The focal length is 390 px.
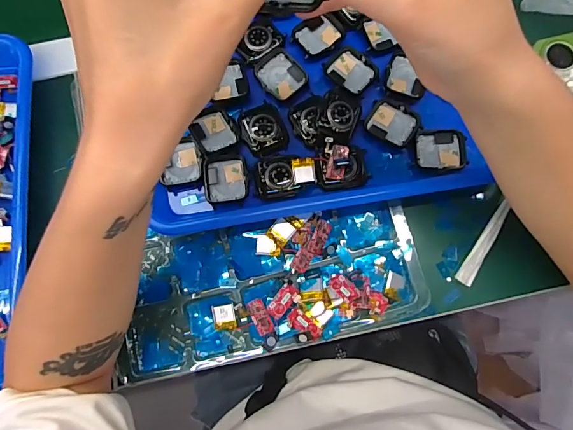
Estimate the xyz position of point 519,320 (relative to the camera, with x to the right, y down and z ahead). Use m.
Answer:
(0.407, 0.185, 0.685)

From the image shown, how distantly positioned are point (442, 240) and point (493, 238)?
0.132ft

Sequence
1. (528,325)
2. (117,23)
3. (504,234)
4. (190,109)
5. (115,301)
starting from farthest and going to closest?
1. (528,325)
2. (504,234)
3. (115,301)
4. (190,109)
5. (117,23)

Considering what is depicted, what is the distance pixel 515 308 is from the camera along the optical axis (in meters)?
0.693

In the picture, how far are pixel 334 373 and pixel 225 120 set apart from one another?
0.979 feet

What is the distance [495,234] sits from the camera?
33.0 cm

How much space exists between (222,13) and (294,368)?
420mm

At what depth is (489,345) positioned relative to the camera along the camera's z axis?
694 millimetres

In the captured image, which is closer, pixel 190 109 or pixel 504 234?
pixel 190 109

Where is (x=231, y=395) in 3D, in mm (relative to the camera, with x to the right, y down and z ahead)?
(-70, 231, 501)

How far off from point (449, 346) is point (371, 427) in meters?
0.193

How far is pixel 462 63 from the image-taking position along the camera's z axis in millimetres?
177

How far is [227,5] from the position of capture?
5.91 inches

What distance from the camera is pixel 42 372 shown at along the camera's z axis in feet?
0.788

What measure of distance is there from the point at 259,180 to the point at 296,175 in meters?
0.031

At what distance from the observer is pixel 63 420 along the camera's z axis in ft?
0.749

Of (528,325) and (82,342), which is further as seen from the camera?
(528,325)

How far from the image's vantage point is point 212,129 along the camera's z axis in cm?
34.0

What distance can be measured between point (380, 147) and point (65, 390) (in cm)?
29.4

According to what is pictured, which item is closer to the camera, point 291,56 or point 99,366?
point 99,366

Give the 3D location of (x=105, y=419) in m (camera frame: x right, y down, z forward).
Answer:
(-0.110, 0.124, 0.238)

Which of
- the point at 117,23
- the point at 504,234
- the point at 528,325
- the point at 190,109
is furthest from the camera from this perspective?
the point at 528,325

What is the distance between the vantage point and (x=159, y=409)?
0.823 m
